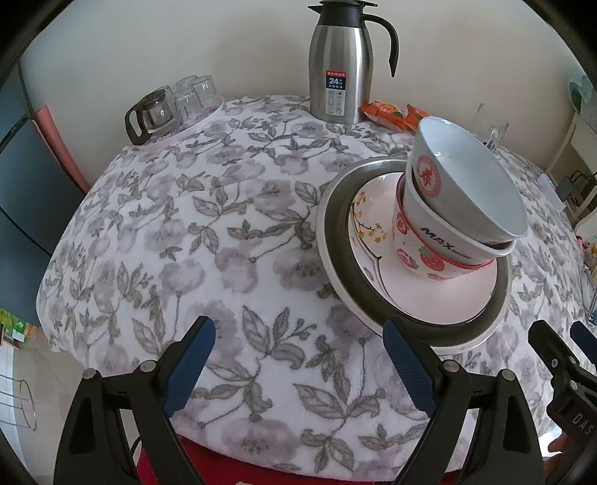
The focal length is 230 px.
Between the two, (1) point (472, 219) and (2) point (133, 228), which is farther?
(2) point (133, 228)

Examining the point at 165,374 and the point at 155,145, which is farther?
the point at 155,145

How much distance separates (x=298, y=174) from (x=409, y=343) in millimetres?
298

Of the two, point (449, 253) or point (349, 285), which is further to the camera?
point (349, 285)

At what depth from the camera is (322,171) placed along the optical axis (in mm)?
331

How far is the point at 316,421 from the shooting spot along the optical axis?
17.7cm

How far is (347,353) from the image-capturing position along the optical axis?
0.208 meters

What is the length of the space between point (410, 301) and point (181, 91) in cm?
59.6

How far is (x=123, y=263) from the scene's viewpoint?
0.270m

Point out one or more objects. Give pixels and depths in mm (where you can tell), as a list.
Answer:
- dark-rimmed plate (331, 246): 196 mm
- steel thermos jug (337, 71): 304 mm
- tabletop (209, 238): 281 mm
- white bowl (443, 238): 132 mm
- small glass pot (153, 113)

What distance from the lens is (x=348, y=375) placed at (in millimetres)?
197

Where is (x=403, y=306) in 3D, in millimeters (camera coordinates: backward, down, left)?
(-177, 43, -90)

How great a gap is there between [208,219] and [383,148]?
1.027 feet

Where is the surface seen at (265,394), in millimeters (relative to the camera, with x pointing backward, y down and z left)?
(-192, 133, 31)

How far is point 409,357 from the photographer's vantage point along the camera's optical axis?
0.078m

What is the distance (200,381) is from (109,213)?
1.188ft

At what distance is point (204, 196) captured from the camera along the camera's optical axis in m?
0.318

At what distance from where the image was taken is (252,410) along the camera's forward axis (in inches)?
7.24
